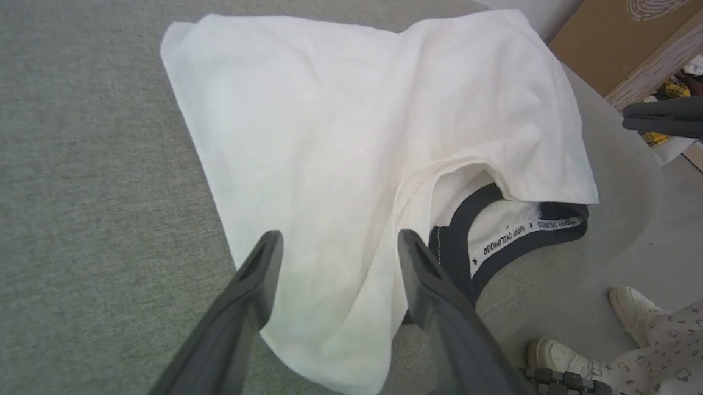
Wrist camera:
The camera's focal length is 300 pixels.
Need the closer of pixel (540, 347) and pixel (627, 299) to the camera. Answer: pixel (540, 347)
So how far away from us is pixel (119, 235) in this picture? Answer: about 12.6 cm
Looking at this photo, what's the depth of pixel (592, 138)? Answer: about 34.3 cm
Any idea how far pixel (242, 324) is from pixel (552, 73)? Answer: about 31.4 cm
